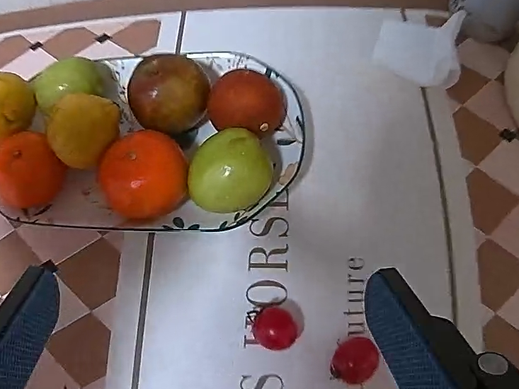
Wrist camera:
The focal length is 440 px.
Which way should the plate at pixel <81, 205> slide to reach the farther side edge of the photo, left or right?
Right
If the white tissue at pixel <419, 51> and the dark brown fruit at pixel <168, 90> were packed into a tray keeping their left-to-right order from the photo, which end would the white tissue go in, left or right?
Right
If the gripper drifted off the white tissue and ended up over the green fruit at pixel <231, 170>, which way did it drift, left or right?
Left
